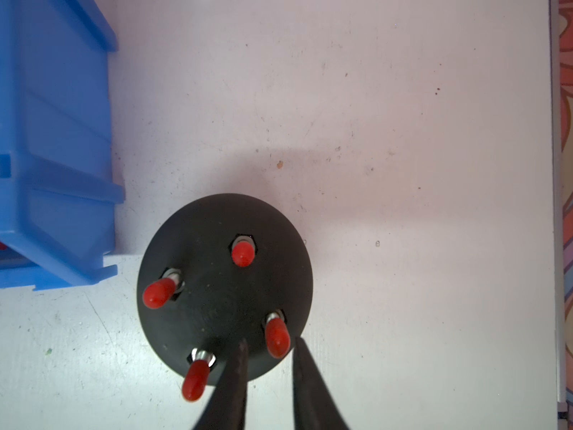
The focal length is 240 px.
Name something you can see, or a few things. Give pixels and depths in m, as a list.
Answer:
- blue bin [52,185]: 0.134 m

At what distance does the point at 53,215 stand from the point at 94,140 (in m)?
0.08

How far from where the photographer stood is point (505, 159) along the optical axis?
0.29 meters

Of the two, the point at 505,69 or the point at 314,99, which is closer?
the point at 314,99

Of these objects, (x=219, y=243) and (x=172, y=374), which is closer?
(x=219, y=243)

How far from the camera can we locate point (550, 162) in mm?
301

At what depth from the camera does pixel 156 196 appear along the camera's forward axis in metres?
0.22

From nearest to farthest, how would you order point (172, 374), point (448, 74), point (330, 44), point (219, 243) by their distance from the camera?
point (219, 243) < point (172, 374) < point (330, 44) < point (448, 74)

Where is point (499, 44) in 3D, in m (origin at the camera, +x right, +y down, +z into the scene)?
(0.250, -0.186, 0.297)

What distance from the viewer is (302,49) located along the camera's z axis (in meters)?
0.26

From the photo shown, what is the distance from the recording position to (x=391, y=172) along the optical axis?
26.7cm

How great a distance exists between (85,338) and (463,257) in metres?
0.39

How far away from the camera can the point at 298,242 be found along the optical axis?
0.522 feet

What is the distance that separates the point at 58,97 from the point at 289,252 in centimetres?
17.6

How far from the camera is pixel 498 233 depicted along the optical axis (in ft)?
0.94

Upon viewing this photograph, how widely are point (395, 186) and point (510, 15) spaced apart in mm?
245

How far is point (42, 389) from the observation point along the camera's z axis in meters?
0.20

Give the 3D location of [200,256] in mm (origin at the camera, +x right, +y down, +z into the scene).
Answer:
(-47, 21, 128)
